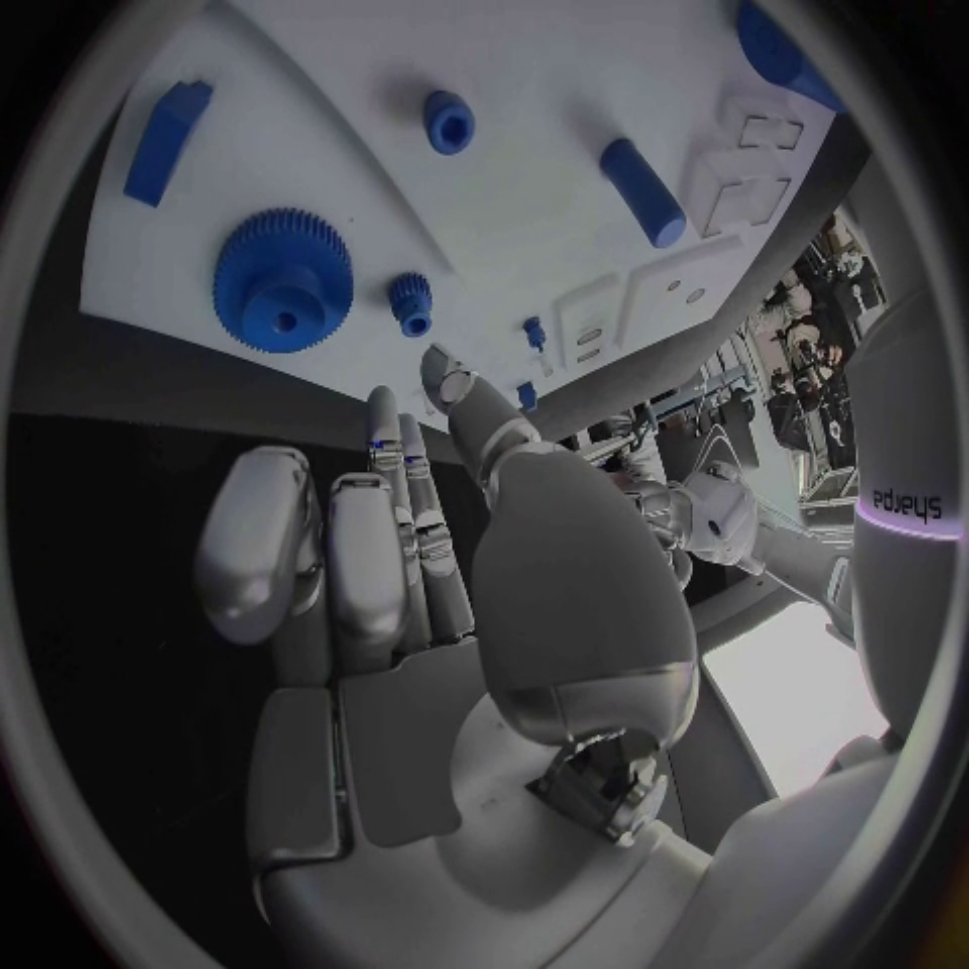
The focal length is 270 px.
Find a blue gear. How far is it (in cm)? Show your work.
Pixel: (412, 301)
Opposite edges: (409, 273), (409, 336)
Size in the image = 336 - 273 = 63 px
Real size ≈ 2.6 cm
Depth = focal length × real size / size in the image = 270 × 2.6 / 63 = 11.1 cm
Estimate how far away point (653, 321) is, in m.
0.227
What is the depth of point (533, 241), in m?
0.120
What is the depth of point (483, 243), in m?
0.113
